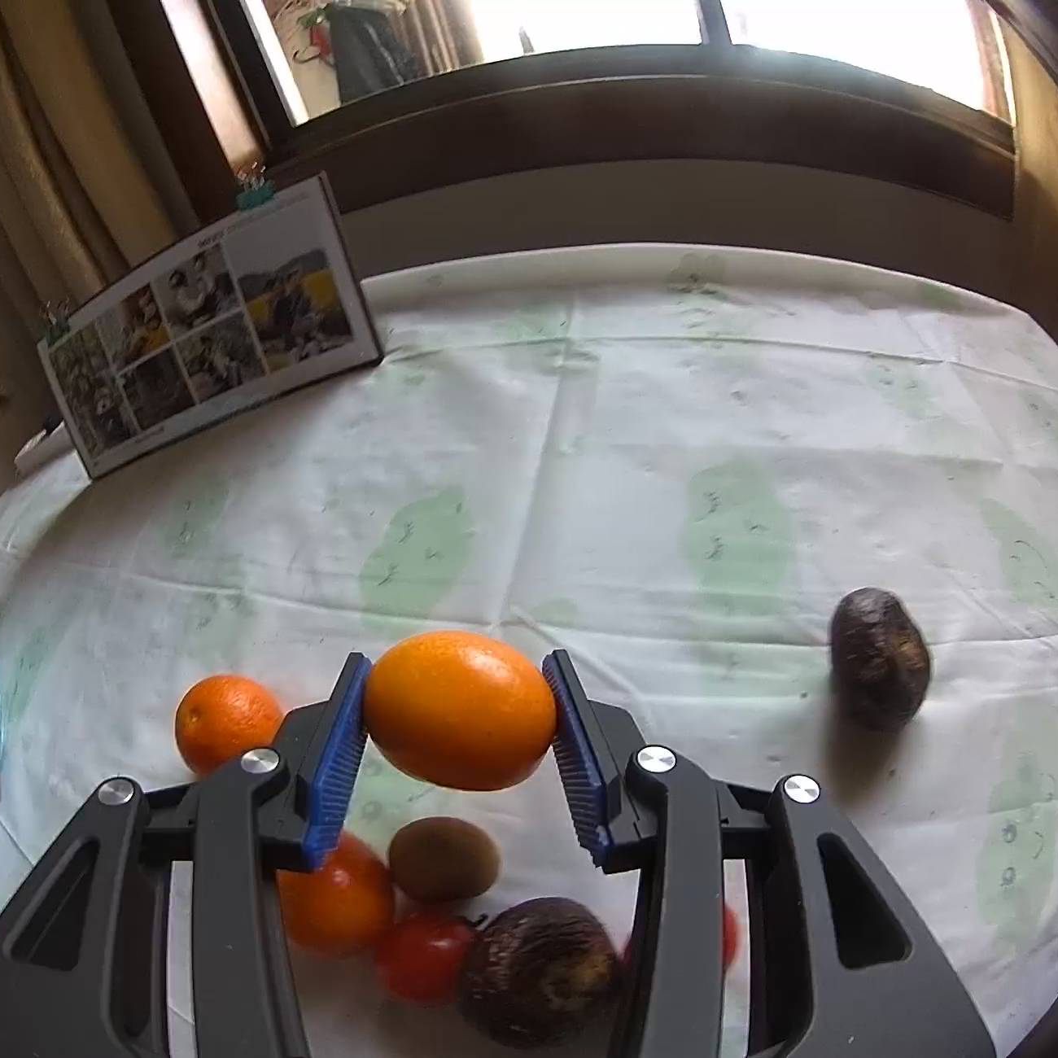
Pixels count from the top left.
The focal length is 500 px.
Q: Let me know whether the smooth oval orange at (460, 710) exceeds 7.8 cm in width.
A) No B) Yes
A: A) No
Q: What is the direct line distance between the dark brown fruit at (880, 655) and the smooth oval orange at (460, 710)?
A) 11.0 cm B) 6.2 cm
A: A) 11.0 cm
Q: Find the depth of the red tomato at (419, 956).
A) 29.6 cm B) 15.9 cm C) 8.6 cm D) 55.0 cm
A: C) 8.6 cm
